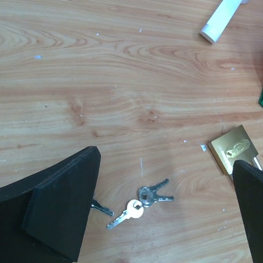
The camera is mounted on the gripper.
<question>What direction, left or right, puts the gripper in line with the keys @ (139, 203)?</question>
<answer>Left</answer>
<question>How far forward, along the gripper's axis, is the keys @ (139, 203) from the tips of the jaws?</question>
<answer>0.027 m</answer>
